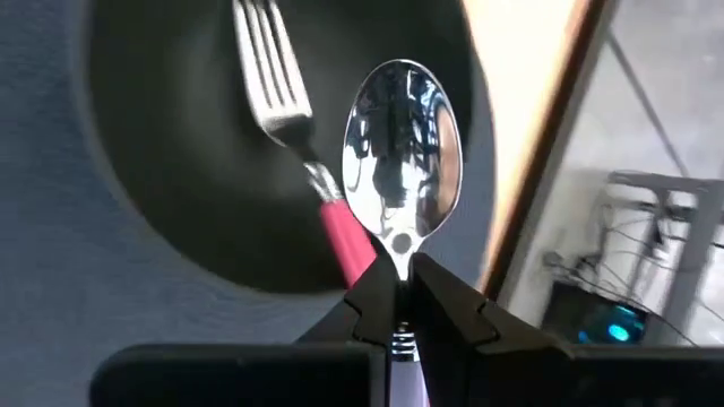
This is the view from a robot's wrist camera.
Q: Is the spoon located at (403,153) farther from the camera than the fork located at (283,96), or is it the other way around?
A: fork
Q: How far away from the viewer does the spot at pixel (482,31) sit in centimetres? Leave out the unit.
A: 26.2
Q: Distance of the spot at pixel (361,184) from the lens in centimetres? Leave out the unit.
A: 10.1
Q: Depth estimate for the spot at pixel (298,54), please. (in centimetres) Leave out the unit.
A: 16.8
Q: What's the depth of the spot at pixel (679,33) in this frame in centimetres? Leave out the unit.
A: 223.5
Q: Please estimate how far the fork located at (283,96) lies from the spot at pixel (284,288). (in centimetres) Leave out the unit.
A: 8.3
